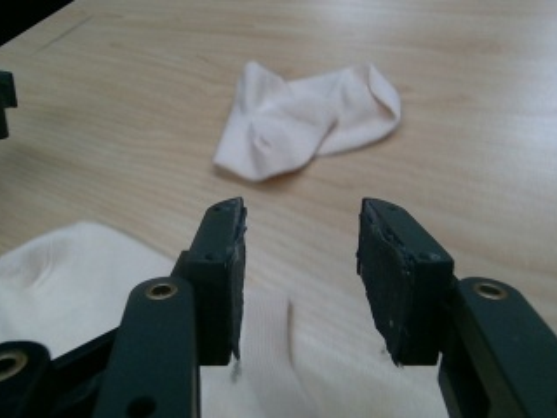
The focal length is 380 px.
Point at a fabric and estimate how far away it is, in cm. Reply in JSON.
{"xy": [321, 115], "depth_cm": 23.5}
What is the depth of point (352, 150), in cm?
22.5
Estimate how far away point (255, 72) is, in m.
0.26
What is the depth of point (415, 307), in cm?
7.4
